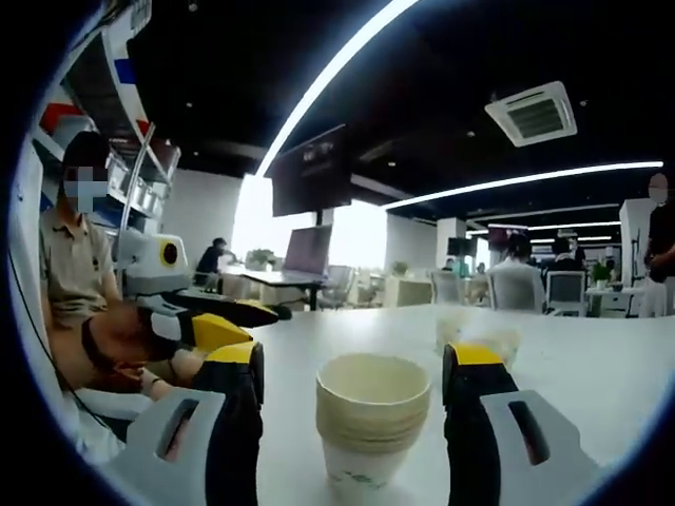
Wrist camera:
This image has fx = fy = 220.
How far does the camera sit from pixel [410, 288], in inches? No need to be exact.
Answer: 155
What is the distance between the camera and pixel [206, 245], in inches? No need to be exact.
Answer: 163
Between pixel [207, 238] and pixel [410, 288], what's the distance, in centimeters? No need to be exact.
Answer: 432
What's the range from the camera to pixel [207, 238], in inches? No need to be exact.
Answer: 164
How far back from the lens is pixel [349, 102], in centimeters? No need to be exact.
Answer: 246
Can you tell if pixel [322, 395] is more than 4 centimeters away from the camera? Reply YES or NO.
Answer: YES
